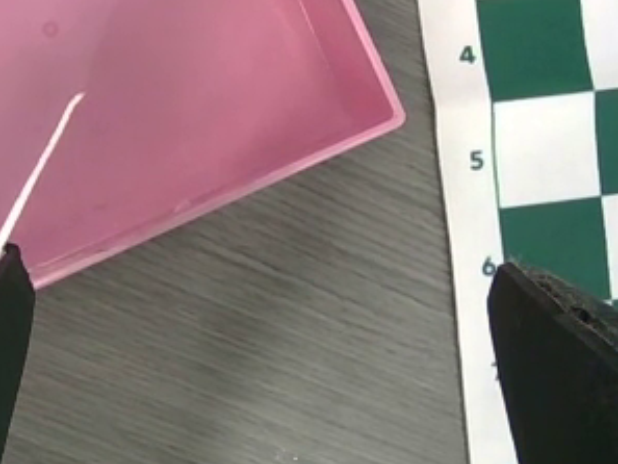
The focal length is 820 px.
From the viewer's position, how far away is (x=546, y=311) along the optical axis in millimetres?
126

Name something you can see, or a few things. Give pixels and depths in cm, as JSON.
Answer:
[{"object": "pink box", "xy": [302, 96], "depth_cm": 27.3}]

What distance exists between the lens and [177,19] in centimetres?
26.9

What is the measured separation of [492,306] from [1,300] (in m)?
0.087

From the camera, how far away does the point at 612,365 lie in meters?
0.104

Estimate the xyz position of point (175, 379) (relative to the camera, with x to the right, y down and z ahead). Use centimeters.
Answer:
(-4.6, 5.0, 28.2)

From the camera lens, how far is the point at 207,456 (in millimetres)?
284

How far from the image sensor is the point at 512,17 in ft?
0.922

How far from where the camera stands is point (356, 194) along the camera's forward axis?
282 millimetres

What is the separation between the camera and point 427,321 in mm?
287

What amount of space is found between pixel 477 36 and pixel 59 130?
146mm

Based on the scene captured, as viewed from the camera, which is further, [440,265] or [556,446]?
[440,265]

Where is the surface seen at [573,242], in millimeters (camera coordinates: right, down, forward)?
(92, 3, 289)

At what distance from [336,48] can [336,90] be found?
0.028m

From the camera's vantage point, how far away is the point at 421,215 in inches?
11.19

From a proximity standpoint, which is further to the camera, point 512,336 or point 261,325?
point 261,325

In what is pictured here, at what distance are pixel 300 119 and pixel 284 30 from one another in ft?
0.100
